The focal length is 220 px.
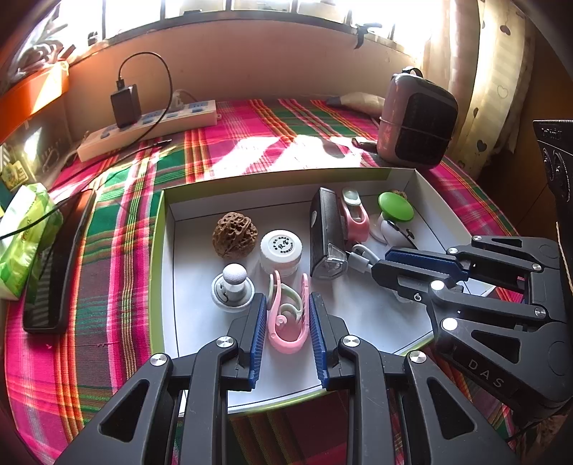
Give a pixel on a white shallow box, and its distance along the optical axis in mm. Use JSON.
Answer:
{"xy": [167, 250], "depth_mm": 136}

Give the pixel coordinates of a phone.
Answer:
[54,265]

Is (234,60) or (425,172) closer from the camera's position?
(425,172)

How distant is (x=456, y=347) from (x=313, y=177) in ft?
0.510

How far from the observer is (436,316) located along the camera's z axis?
0.270ft

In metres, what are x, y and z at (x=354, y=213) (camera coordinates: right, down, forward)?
(0.054, -0.024, 0.168)

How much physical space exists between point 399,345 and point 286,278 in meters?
0.090

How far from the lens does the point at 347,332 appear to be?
0.282ft

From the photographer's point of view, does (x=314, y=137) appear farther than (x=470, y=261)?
Yes

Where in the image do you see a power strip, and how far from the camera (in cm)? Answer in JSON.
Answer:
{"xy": [171, 122], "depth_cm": 26.4}

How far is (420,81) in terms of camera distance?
0.574 feet

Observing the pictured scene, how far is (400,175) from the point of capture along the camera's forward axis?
20.0cm

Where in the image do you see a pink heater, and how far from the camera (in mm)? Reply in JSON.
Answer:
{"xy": [417, 118], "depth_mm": 206}

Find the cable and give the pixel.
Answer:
(358, 256)

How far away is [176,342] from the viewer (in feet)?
0.360

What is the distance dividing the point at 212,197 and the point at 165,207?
0.123ft

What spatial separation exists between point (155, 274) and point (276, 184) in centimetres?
11.1

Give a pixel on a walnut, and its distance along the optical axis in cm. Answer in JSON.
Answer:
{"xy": [235, 234], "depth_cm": 13.4}

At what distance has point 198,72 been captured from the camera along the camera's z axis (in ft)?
1.079

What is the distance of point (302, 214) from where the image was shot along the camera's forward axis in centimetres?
18.4

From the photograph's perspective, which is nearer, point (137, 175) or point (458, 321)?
point (458, 321)

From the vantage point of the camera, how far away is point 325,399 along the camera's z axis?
0.101m

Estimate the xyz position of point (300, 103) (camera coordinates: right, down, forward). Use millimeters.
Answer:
(30, -298, 403)
